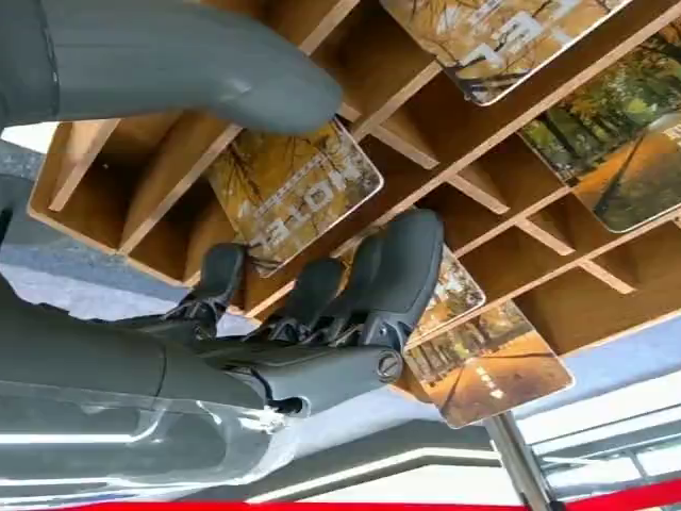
Is pixel x=438, y=202 in front of pixel x=559, y=126, as seen from the camera?
No.
Is pixel x=534, y=362 in front of pixel x=278, y=194, as seen from the camera?
No.
Is pixel x=492, y=393 in front of pixel x=273, y=178, as seen from the camera?
No.
How far is pixel x=267, y=292 away from pixel x=492, y=393? A rough figure will do.
Approximately 4 inches.
What's the depth to pixel x=267, y=292? A rough figure will do.
Approximately 7 inches.
Q: distance between pixel x=534, y=362 and pixel x=438, y=202? A rough figure will do.
roughly 3 inches
Find the distance between pixel x=273, y=178 and pixel x=559, y=126. A rough figure will do.
Roughly 4 inches.
